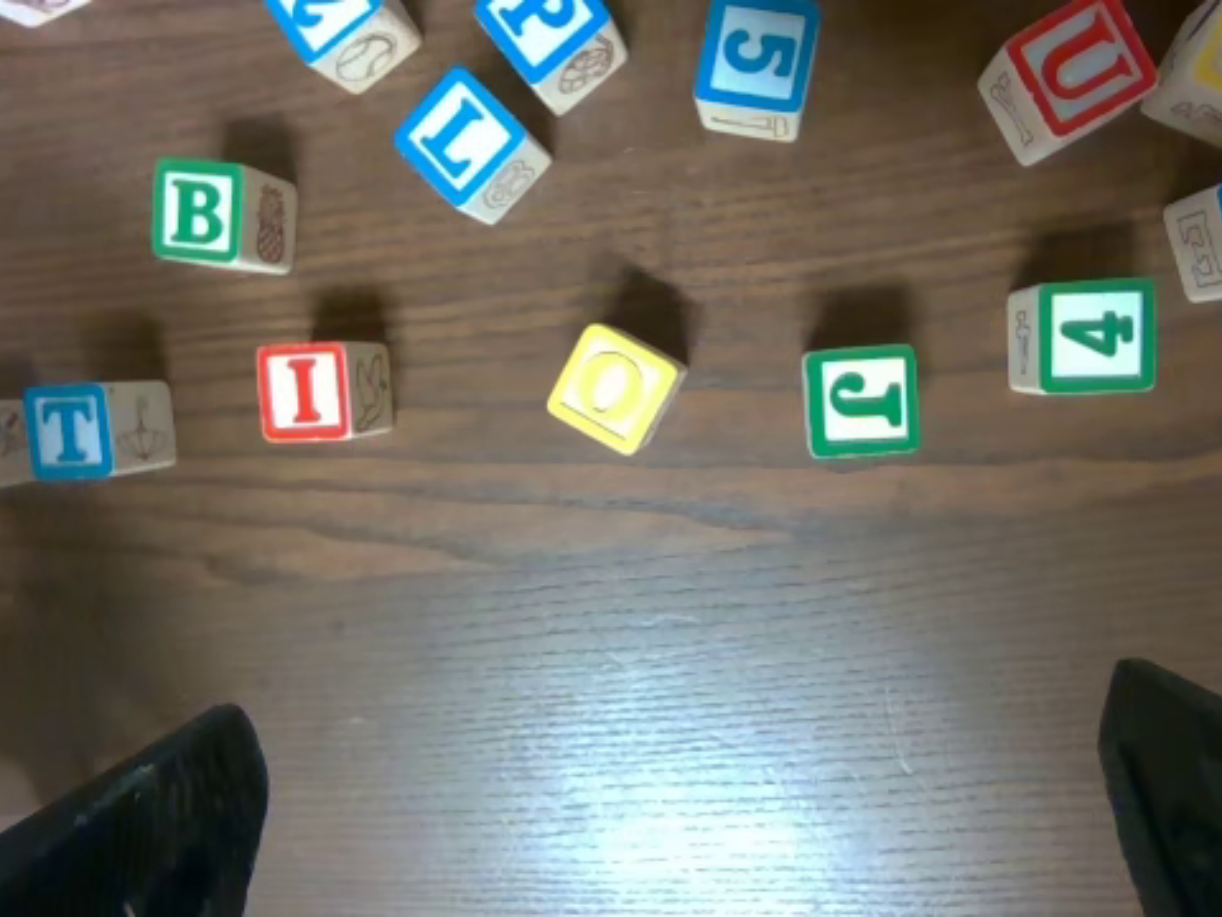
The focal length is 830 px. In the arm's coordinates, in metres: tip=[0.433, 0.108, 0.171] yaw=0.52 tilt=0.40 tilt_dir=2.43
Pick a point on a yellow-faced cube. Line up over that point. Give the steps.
Yellow-faced cube: at (622, 378)
Where the gripper would land: (733, 533)
Gap right in the picture ≈ -0.031 m
Gap up in the picture ≈ 0.049 m
Picture right, in the arm's axes = (cos(yaw), sin(yaw)) = (cos(0.52), sin(0.52)) = (0.868, 0.497)
Picture up, in the arm's axes = (-sin(yaw), cos(yaw)) = (-0.497, 0.868)
Move = gap right · picture right + gap up · picture up = -0.031 · (0.868, 0.497) + 0.049 · (-0.497, 0.868) = (-0.051, 0.027) m
New position = tip + move = (0.433, 0.108) + (-0.051, 0.027) = (0.382, 0.135) m
Distance to move = √((-0.051)² + 0.027²) = 0.058 m
Lined up before the move (within 0.02 m)? 0.058 ≥ 0.02, so no
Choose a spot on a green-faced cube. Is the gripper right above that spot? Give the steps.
Green-faced cube: at (1080, 322)
Where the gripper would land: (733, 533)
Gap right in the picture ≈ 0.094 m
Gap up in the picture ≈ 0.064 m
Picture right, in the arm's axes = (cos(yaw), sin(yaw)) = (cos(0.52), sin(0.52)) = (0.868, 0.497)
Picture up, in the arm's axes = (-sin(yaw), cos(yaw)) = (-0.497, 0.868)
Move = gap right · picture right + gap up · picture up = 0.094 · (0.868, 0.497) + 0.064 · (-0.497, 0.868) = (0.050, 0.102) m
New position = tip + move = (0.433, 0.108) + (0.050, 0.102) = (0.483, 0.210) m
Distance to move = √(0.050² + 0.102²) = 0.114 m
Lined up (within 0.02 m)? 0.114 ≥ 0.02, so no
